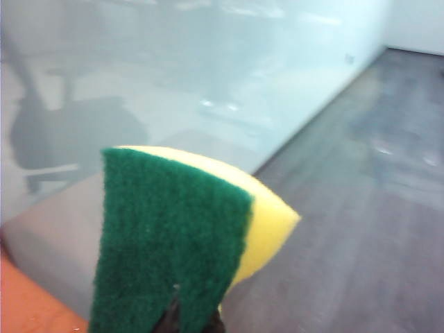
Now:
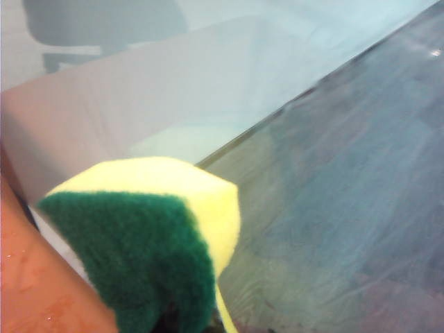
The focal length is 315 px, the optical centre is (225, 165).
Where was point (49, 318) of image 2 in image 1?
out of view
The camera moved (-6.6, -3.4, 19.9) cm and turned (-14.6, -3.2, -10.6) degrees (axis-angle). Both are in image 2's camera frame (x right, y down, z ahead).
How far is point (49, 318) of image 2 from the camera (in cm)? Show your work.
Match in image 1: out of view, so can't triangulate
Depth by eye ≈ 20.6 cm
